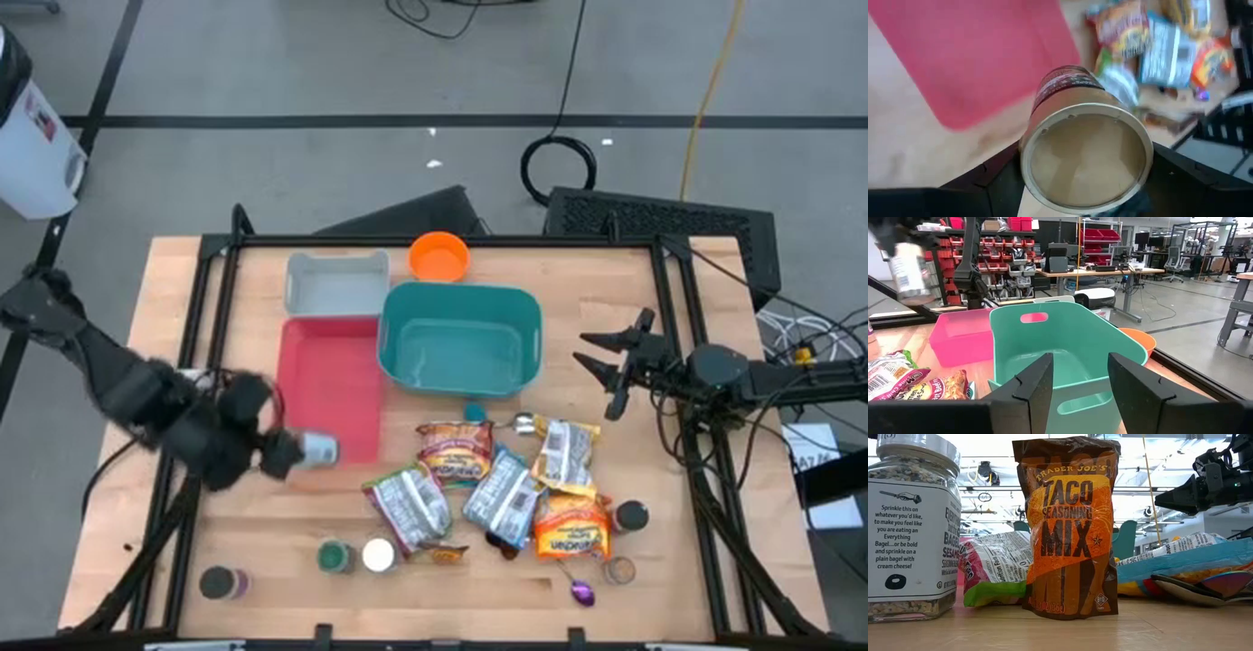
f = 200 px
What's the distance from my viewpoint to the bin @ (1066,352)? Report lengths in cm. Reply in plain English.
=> The range from the camera to the bin @ (1066,352) is 44.6 cm.
